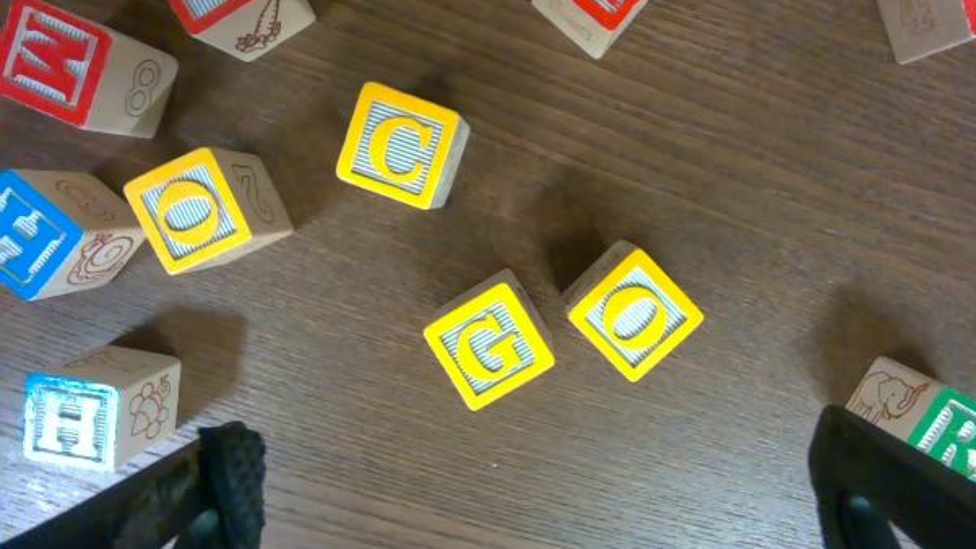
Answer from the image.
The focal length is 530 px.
In a horizontally flipped, selfie-style version of this photo, is the cube at [103, 400] on the left or right?
=> right
If the cube at [103, 400] gets towed away from the middle of the image, which side goes first, right or left?
=> left
